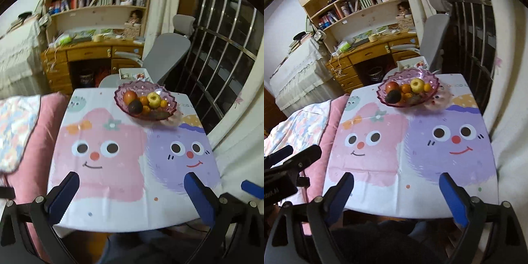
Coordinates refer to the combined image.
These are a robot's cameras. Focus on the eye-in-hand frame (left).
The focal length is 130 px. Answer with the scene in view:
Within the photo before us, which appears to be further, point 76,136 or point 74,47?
point 74,47

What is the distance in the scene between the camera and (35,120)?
0.610 meters

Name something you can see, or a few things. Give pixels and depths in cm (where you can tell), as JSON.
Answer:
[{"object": "dark round fruit", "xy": [135, 107], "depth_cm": 44.0}, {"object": "white curtain", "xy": [253, 132]}, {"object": "grey chair", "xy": [167, 53], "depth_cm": 70.1}, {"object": "pink glass fruit bowl", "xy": [168, 113]}, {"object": "yellow-green apple", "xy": [154, 99], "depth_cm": 54.1}, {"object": "red apple", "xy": [129, 97], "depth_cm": 49.7}]

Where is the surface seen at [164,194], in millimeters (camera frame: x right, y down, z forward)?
(108, 202, 361)

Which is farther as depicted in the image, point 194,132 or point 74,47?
point 74,47

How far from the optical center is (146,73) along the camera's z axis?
3.295 ft

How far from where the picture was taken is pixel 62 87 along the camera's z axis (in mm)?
1346

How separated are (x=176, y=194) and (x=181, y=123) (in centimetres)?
32.1

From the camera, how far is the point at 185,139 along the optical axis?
49.8 centimetres

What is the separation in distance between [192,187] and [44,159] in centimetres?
69.5

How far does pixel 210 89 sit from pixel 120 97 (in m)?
0.551

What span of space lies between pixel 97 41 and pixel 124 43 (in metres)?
0.284

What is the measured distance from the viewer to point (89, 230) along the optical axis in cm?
26.9

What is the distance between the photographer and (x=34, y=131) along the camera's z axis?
0.579 metres

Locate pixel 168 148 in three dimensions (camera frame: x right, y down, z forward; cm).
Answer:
(14.0, 6.2, 46.5)

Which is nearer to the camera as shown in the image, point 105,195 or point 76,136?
point 105,195

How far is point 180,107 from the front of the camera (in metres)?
0.619

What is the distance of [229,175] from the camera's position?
36.5 cm
